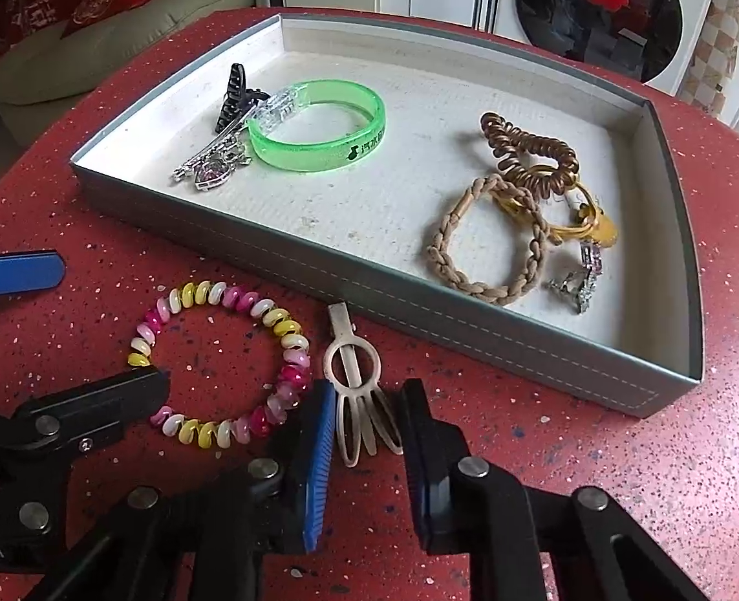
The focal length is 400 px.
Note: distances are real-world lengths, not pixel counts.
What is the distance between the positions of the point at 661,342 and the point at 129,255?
0.238 m

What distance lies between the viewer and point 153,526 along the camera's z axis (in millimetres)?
58

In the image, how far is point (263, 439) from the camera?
0.404 ft

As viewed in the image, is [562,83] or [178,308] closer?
[178,308]

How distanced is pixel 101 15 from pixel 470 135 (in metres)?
1.308

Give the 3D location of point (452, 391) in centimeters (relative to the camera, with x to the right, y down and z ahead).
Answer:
(2.9, 3.1, 13.3)

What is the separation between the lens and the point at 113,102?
266 millimetres

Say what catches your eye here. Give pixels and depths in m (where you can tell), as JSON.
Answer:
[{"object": "round red speckled table", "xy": [665, 498], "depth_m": 0.106}, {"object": "clear green bangle", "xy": [321, 126]}, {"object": "shallow grey tray", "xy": [350, 278], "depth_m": 0.126}, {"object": "small silver charm", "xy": [578, 275], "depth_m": 0.147}, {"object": "braided tan bracelet", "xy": [487, 249]}, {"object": "cream hair clip", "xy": [356, 388], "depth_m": 0.130}]

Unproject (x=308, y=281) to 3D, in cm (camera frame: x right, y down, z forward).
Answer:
(-2.2, -0.7, 14.0)

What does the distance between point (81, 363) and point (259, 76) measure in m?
0.233

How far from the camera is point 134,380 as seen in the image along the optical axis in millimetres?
106

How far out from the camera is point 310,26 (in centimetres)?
25.6

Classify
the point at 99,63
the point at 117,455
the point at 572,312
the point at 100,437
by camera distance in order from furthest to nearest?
the point at 99,63 → the point at 572,312 → the point at 117,455 → the point at 100,437

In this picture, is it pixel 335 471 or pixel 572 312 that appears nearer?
pixel 335 471

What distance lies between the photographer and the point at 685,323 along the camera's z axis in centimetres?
11.3

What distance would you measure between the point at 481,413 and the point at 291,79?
0.248 m

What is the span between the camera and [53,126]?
10.05 inches

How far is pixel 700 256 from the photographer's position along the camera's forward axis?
16.8 cm
